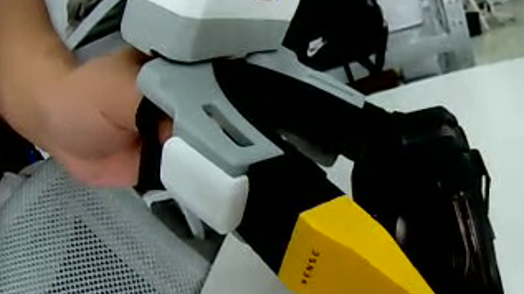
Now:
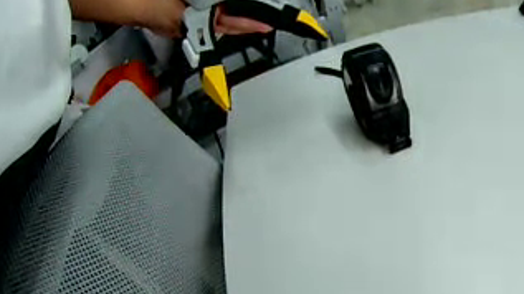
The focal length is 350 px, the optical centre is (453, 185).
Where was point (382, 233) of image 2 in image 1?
out of view
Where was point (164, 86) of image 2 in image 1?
hidden
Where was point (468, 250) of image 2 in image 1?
out of view
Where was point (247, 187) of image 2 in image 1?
out of view
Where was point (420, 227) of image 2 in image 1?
out of view
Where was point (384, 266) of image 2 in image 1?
out of view
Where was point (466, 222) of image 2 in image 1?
out of view
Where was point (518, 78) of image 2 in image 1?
out of view
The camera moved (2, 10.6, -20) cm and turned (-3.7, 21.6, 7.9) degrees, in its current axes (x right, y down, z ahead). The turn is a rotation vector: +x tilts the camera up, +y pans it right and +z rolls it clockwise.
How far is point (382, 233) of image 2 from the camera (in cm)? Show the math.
Match in image 1: out of view, so can't triangulate
Estimated depth ≈ 25.2 cm
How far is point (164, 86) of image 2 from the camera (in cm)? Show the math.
Match in image 1: hidden, so can't triangulate
Estimated depth ≈ 83.5 cm
